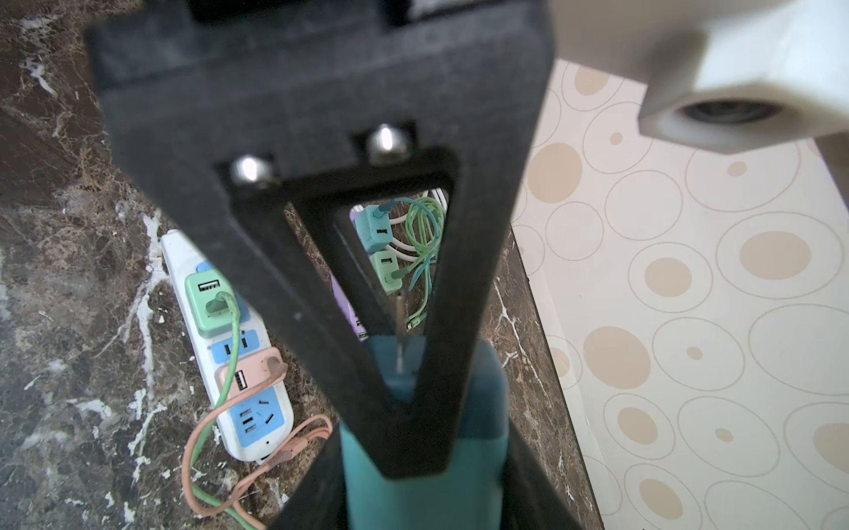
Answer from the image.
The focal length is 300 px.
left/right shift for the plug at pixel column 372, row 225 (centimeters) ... 5.0 to the left
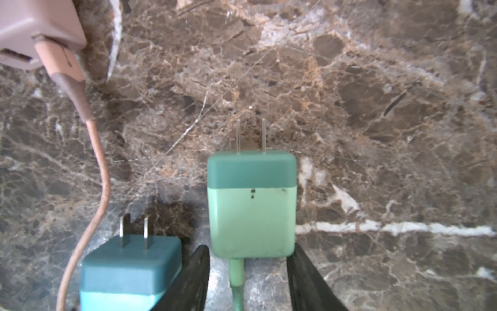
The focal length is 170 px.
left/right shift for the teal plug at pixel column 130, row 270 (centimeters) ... 5.5 to the left
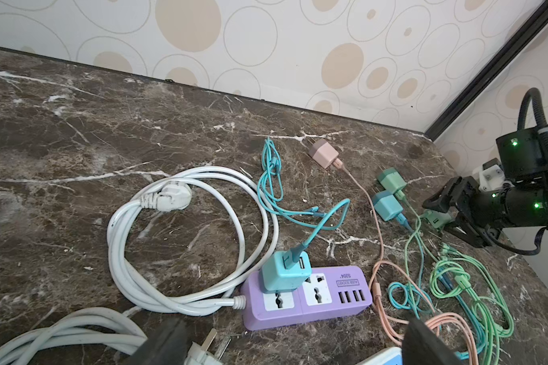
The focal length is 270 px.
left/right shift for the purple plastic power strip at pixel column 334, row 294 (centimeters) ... 5.4 to the right
